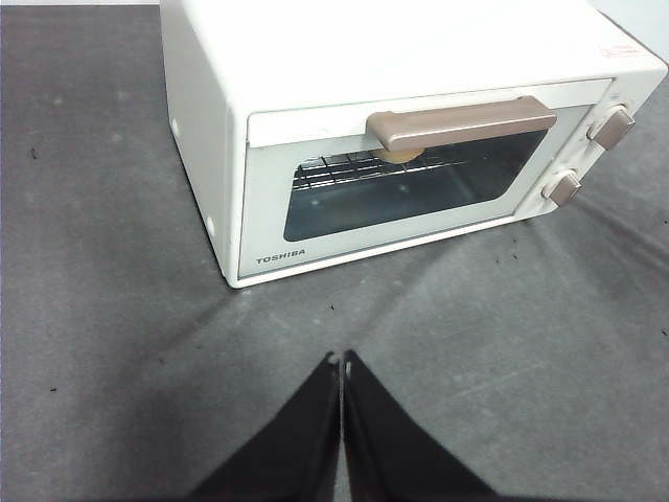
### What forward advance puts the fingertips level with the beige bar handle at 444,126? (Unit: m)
0.189 m.

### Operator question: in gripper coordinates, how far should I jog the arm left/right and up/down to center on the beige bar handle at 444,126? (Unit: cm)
Right: 6.4 cm, up: 4.1 cm.

